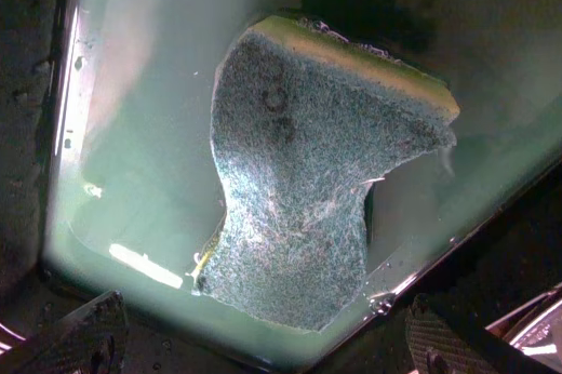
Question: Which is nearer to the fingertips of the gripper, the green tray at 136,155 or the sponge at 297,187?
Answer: the sponge

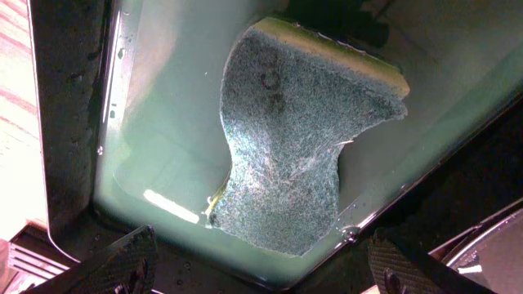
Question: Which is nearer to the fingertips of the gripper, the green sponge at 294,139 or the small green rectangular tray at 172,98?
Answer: the green sponge

